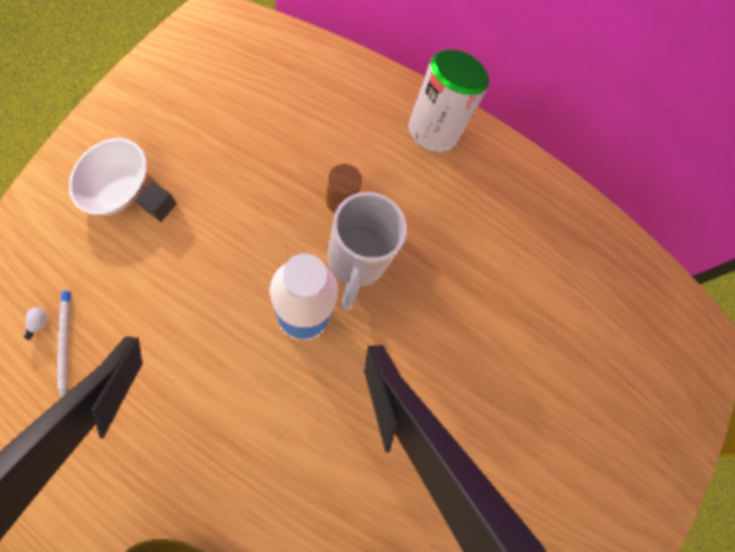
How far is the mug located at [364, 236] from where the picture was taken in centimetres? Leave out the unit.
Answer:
45.9
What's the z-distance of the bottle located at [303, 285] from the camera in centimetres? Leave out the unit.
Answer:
28.0
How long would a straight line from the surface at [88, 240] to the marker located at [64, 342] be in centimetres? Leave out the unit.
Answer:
12.6
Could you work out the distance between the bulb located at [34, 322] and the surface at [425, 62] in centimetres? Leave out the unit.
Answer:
80.1
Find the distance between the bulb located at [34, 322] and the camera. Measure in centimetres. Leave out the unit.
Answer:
35.4
